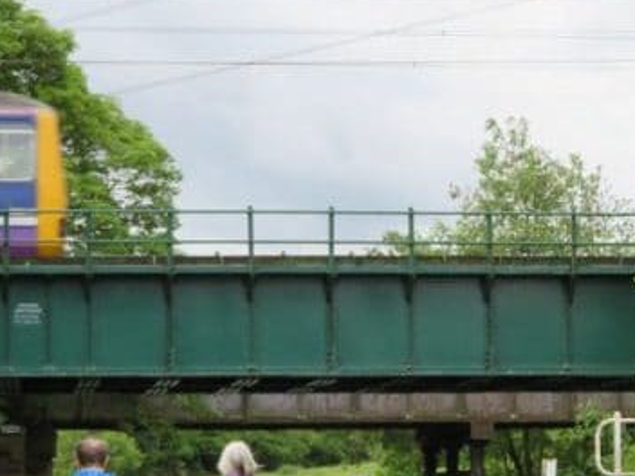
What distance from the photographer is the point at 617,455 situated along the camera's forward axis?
22.4 metres

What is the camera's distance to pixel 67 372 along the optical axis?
114 ft

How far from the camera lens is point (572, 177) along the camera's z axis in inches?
2611

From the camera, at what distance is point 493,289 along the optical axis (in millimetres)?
35226

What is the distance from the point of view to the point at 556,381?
118ft

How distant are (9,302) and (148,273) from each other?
2.28 meters

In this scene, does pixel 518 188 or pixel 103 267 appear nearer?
pixel 103 267

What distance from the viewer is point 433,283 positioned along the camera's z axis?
115 ft

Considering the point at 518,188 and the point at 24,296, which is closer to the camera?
the point at 24,296

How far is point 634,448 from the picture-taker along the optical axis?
37.8 metres

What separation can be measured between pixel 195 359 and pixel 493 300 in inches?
196

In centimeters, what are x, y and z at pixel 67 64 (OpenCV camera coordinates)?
(-625, -435, 5429)

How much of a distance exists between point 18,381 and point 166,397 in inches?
355

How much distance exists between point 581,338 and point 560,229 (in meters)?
25.4

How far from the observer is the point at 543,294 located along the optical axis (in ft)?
116

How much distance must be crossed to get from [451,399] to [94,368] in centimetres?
1149

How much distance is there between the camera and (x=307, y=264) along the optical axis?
34974 millimetres

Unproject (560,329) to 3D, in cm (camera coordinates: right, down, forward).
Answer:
(405, 152, 3540)

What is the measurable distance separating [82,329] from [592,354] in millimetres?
8437

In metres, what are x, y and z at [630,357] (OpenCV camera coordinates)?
(5.24, 2.00, 35.46)
